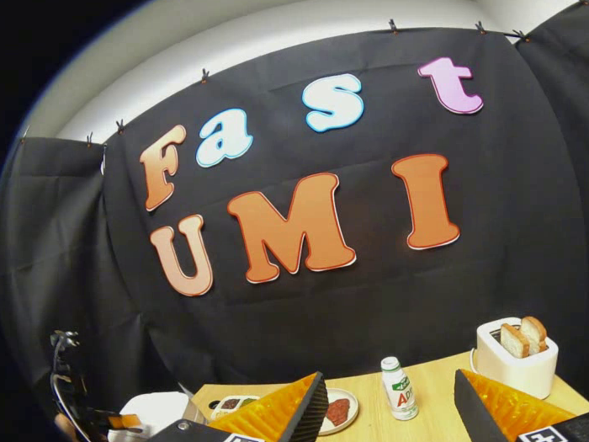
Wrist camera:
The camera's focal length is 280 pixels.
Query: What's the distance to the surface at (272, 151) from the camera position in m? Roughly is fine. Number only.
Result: 0.89
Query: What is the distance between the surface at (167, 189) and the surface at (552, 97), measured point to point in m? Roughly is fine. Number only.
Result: 1.56
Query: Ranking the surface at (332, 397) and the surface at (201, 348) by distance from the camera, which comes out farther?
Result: surface at (201, 348)
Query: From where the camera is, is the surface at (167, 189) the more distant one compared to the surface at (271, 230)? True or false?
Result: True.
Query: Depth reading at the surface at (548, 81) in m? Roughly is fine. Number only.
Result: 0.57
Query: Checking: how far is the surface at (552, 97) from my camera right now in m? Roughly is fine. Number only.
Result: 0.58
